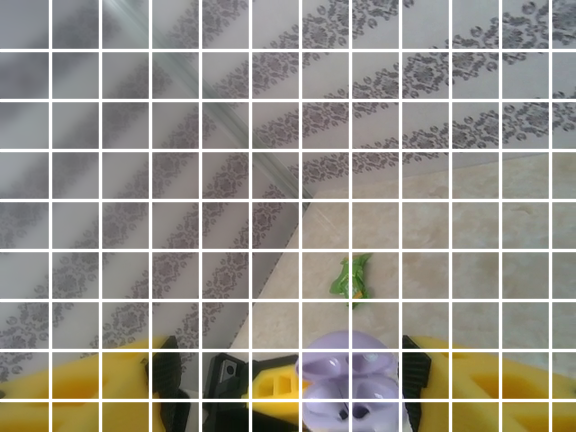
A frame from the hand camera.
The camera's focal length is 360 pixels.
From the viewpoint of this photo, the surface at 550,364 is 14.8 inches away.
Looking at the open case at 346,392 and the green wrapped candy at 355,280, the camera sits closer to the open case.
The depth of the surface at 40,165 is 24.1 inches.
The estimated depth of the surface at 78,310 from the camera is 25.1 inches.
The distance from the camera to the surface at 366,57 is 22.5 inches.
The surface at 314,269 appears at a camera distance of 29.5 inches.
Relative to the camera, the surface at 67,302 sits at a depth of 24.6 inches.
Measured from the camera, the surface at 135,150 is 28.3 inches away.
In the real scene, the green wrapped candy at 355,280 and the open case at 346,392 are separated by 18.3 inches, point to point.
